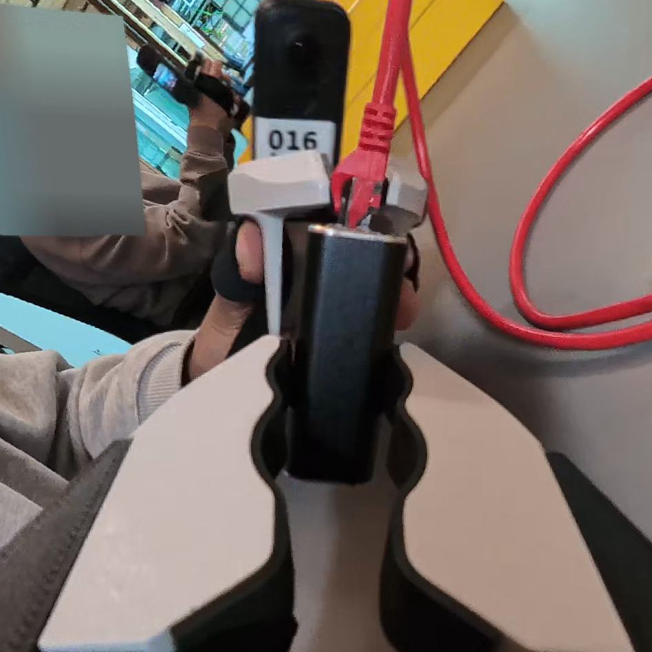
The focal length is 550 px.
Of the spot at (57, 424) and the spot at (80, 297), is the latter farther from the camera? Yes or no?
Answer: yes
Of the spot at (436, 6) and the spot at (526, 152), is the latter farther from the camera? Yes or no?
Answer: no
Of the spot at (401, 553) and the spot at (346, 319), is the latter farther from the camera? Yes or no?
Answer: yes
Work out how far the spot at (611, 7) is from the camera's viewpoint. I need it in cm. Leave out the unit.
Answer: 36.0
